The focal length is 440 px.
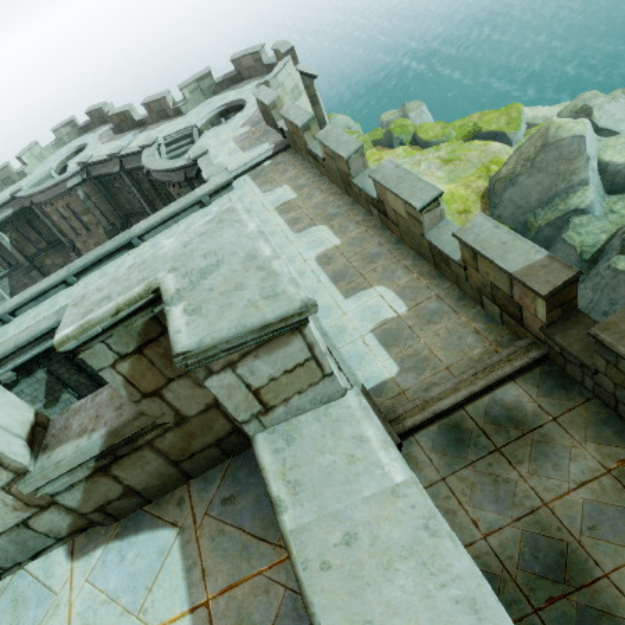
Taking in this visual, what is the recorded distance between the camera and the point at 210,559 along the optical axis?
2907 mm

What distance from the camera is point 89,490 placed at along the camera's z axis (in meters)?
3.03

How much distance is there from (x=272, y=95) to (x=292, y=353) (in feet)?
62.5

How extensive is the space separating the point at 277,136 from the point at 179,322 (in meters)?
19.2

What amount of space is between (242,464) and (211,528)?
485 millimetres

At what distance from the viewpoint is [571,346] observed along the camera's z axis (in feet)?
24.8

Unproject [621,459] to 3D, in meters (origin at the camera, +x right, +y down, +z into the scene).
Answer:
(4.39, 2.11, 6.94)

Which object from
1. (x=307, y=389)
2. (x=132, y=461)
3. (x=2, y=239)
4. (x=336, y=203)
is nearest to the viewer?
(x=307, y=389)

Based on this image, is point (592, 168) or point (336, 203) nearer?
point (336, 203)

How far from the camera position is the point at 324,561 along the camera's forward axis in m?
1.90

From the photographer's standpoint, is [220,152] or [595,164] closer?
[220,152]

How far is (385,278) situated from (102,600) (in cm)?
964

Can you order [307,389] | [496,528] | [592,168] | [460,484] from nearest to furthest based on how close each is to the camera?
[307,389], [496,528], [460,484], [592,168]

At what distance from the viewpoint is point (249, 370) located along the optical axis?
7.03 feet

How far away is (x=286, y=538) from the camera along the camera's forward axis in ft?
6.57

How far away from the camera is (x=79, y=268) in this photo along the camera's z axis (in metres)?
17.5

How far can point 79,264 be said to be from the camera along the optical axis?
17.6 meters

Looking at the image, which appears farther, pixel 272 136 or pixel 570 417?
pixel 272 136

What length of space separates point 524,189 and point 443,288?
56.9 ft

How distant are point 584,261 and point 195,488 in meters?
22.9

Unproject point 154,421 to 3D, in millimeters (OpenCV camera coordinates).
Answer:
(-1069, 734, 2887)

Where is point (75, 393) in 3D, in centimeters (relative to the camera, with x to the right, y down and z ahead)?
(-994, 340, 1757)

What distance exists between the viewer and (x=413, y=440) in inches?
320
